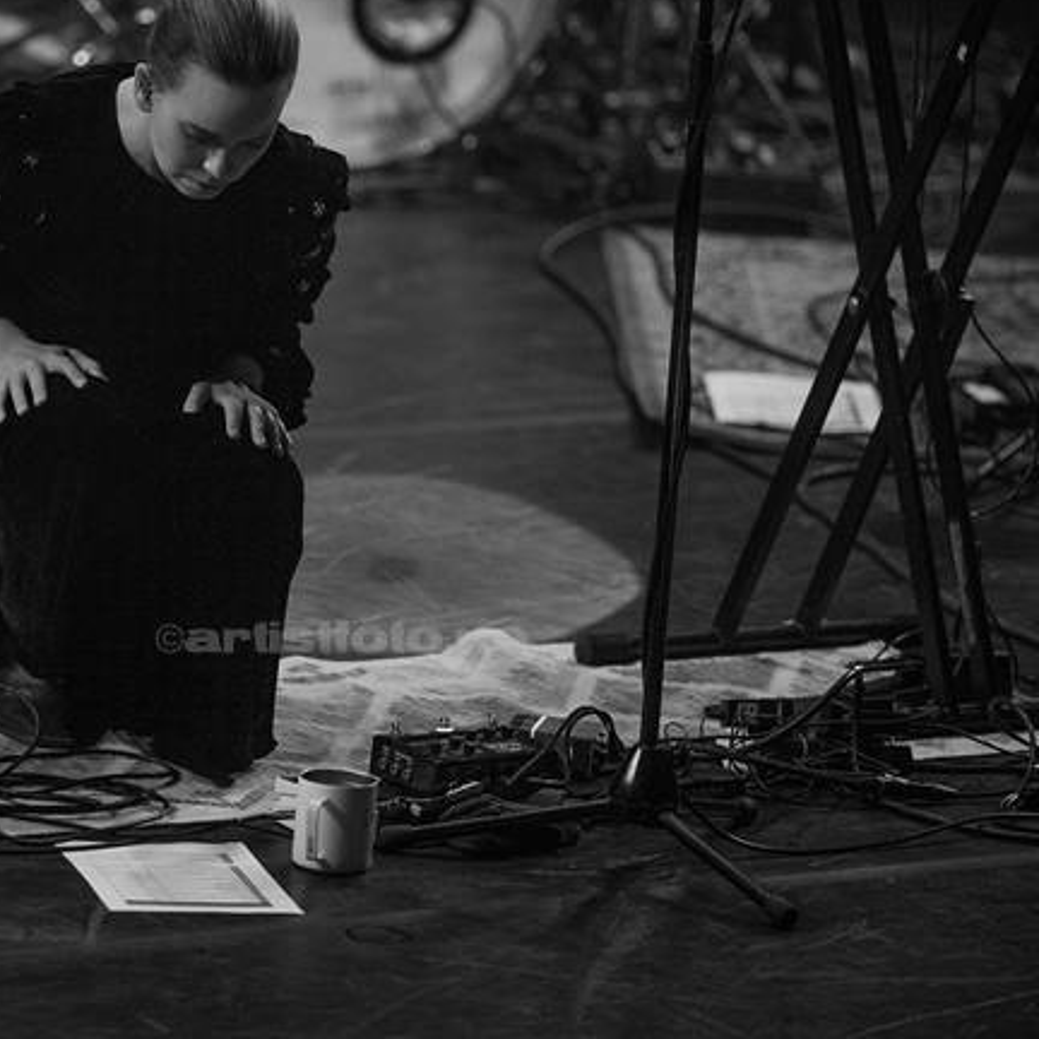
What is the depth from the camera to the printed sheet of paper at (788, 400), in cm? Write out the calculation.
Opposite edges: (702, 390), (881, 407)
True size across the view ≈ 22.2 cm
Size in the image = √((881 - 702)² + (407 - 390)²) = 180 px
Focal length ≈ 14360 px
Depth = focal length · true size / size in the image = 14360 · 22.2 / 180 = 1771.1 cm
